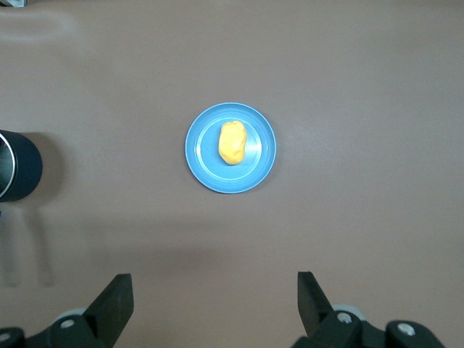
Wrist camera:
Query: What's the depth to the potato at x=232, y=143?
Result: 58 cm
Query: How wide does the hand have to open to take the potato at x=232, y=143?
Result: 6 cm
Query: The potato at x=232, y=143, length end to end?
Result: 9 cm
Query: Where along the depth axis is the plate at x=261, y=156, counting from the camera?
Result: 62 cm
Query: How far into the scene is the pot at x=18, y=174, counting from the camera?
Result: 57 cm
